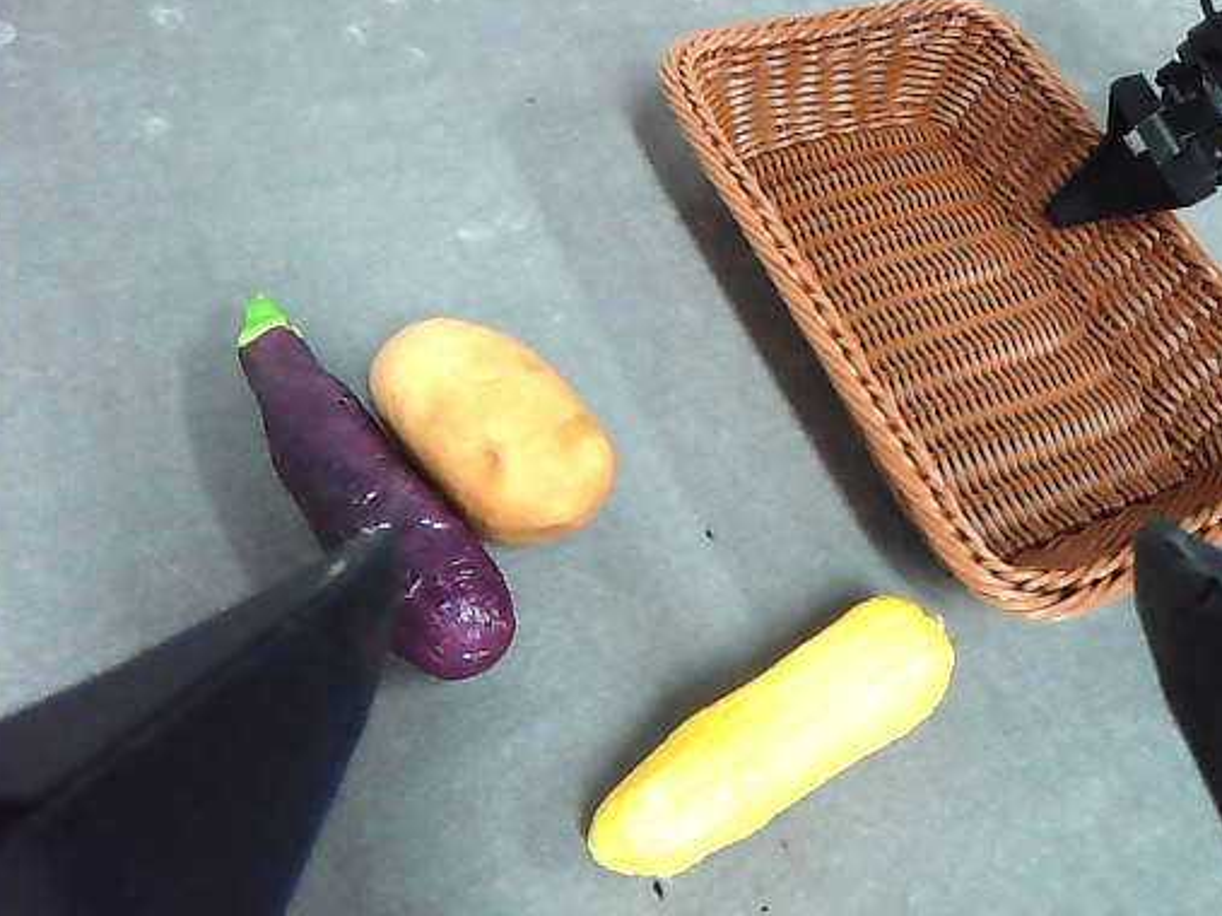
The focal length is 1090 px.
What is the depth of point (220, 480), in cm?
39.0
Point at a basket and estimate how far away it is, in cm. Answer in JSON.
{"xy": [1054, 386], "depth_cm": 49.1}
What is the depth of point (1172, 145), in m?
0.448
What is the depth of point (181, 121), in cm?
48.0
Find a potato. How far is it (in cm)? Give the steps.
Pixel: (488, 415)
Edge pixels: (409, 325), (580, 525)
Span in the image = sqrt((580 - 409)^2 + (525 - 325)^2) = 263 px
True span: about 9.2 cm
Depth = focal length * true span / span in the image = 1090 * 9.2 / 263 = 38.1 cm
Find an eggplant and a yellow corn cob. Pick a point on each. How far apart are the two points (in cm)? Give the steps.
Eggplant: pixel (353, 483), depth: about 35.9 cm
Yellow corn cob: pixel (861, 680), depth: about 35.4 cm
Difference across the image: about 17.8 cm
Depth difference = 35.9 - 35.4 = 0.5 cm
Total distance = sqrt(difference across the image^2 + depth difference^2) = sqrt(17.8^2 + 0.5^2) = 17.8 cm
